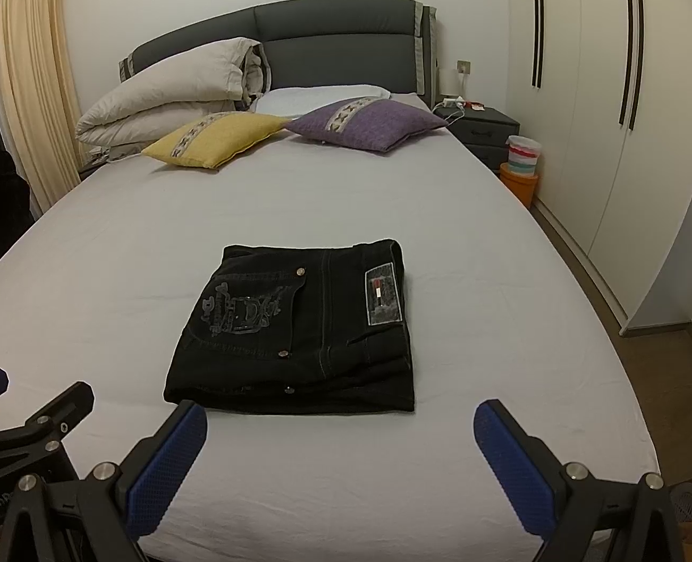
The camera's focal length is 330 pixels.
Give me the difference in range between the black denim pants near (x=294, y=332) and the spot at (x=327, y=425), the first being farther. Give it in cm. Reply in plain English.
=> The black denim pants near (x=294, y=332) sits 6.9 cm further back.
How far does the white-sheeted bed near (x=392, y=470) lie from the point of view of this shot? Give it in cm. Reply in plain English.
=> That's 25.5 cm.
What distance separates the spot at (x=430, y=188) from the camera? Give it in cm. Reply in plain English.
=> Its depth is about 72.5 cm.
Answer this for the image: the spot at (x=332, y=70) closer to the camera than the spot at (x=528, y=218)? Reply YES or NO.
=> NO
